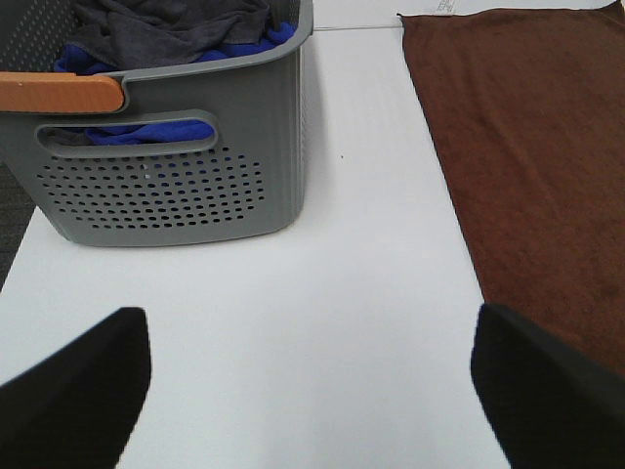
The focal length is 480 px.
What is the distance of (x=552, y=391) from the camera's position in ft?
0.286

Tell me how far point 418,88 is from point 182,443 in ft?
1.537

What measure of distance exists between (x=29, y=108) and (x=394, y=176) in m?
0.331

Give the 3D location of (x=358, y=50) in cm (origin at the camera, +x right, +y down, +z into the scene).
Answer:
(6.6, -22.4, 66.6)

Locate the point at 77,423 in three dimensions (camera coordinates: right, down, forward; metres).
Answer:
(-0.041, 0.037, 0.086)

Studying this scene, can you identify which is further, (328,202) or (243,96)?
(328,202)

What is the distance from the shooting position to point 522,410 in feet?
0.320

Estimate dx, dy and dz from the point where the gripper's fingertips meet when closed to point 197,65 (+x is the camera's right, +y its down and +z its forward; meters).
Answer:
(-0.069, -0.122, 0.177)

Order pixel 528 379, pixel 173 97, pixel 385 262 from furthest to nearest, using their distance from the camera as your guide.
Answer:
pixel 385 262 → pixel 173 97 → pixel 528 379

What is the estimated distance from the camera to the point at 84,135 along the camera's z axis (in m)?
0.359

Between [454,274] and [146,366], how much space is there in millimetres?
349

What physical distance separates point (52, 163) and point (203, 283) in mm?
154

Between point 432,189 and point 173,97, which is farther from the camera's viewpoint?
point 432,189

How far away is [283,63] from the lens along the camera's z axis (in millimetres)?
311

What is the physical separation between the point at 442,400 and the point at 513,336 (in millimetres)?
282

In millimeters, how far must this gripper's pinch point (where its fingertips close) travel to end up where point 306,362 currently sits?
269

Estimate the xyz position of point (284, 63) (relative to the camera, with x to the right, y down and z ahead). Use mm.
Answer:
(-17, -97, 312)

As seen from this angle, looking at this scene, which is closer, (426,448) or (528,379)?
(528,379)

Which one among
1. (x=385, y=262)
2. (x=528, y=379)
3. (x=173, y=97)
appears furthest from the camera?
(x=385, y=262)

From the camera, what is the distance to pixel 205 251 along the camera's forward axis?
1.476ft

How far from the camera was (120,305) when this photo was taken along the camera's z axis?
416mm

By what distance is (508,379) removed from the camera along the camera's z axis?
0.103m

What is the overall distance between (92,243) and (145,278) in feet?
0.204

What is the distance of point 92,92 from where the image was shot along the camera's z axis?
0.305m

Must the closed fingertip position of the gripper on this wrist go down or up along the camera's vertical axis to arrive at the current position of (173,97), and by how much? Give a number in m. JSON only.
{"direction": "up", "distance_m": 0.107}

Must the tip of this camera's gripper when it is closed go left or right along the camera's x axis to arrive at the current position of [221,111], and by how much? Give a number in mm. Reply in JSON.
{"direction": "left", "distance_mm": 61}

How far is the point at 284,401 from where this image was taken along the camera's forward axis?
35.8 cm
